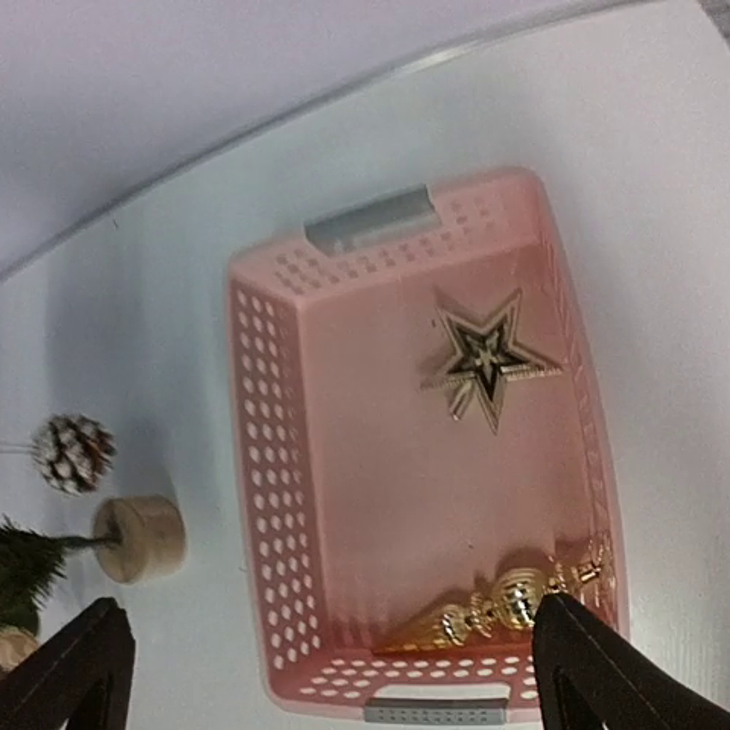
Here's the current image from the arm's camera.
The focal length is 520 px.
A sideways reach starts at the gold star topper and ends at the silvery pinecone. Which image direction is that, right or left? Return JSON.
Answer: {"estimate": "left"}
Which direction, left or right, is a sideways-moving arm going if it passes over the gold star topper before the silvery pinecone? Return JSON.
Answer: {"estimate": "left"}
